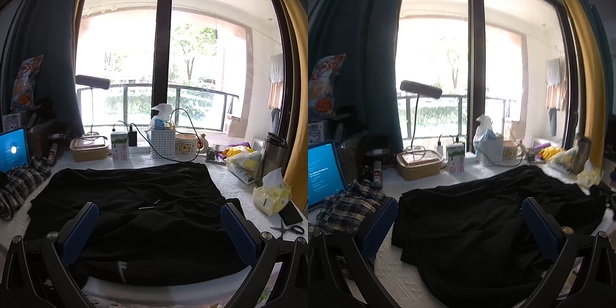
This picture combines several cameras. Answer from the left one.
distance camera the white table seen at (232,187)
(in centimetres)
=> 38.4
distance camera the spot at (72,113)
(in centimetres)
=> 55.9
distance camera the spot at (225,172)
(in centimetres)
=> 47.2
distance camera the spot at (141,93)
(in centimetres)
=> 202.9
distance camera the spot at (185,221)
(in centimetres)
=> 22.3
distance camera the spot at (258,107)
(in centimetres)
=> 169.4
